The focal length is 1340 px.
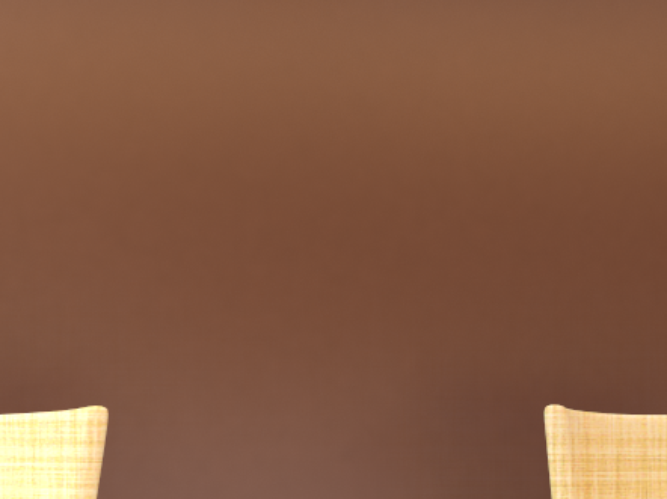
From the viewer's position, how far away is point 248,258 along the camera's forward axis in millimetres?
3872

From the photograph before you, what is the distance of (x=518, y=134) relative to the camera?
397 cm

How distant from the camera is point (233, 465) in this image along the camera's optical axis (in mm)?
3839

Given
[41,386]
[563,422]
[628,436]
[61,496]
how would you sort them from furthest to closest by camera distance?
[41,386] → [628,436] → [563,422] → [61,496]

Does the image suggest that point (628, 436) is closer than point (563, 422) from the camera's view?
No

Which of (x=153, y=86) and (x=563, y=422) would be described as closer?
(x=563, y=422)

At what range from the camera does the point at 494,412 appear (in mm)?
3929

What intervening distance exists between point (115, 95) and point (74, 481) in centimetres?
149

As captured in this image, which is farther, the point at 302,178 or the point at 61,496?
the point at 302,178

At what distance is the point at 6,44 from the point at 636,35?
72.2 inches

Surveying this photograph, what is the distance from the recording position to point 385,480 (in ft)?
12.8

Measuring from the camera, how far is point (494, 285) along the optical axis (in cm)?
395

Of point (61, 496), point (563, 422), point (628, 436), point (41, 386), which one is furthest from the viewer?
point (41, 386)

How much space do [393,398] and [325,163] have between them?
71 centimetres

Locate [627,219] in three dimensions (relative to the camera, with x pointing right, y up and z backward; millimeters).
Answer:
(883, 89, -3972)

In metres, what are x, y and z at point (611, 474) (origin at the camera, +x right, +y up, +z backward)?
(0.65, -0.53, -3.13)

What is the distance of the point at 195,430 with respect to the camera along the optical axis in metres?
3.83

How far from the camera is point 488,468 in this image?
392cm

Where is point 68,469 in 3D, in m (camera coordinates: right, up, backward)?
(-0.50, -0.42, -2.64)

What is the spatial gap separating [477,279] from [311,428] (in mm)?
645

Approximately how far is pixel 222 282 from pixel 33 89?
74 cm

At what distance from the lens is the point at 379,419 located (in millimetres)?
3899

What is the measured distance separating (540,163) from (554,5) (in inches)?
19.3
